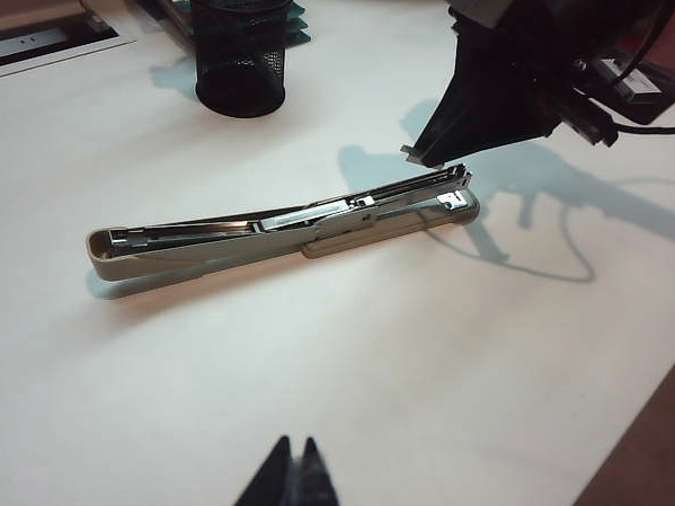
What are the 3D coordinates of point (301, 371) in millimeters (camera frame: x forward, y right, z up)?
(319, -22, -74)

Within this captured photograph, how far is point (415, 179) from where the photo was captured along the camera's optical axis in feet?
1.321

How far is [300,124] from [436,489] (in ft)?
1.083

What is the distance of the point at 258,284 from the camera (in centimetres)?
35.6

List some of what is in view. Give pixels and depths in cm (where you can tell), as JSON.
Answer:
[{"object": "black mesh pen holder", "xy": [240, 46]}, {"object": "stapler", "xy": [280, 222], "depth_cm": 35.7}]

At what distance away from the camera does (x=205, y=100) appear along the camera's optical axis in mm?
478

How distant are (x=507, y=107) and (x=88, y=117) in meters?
0.344

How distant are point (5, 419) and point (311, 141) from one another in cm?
30.8

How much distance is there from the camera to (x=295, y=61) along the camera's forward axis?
1.797ft

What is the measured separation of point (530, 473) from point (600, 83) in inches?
19.01

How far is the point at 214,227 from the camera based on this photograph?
33.9 centimetres

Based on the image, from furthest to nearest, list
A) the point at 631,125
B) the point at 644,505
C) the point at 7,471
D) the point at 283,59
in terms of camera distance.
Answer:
the point at 631,125 → the point at 283,59 → the point at 644,505 → the point at 7,471

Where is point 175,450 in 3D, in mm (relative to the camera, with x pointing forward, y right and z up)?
(281, -88, -107)

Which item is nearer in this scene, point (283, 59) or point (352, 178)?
point (352, 178)

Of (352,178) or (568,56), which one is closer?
(568,56)

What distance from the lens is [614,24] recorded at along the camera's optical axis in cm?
30.4

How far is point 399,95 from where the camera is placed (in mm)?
532

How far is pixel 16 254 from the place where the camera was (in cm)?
34.8
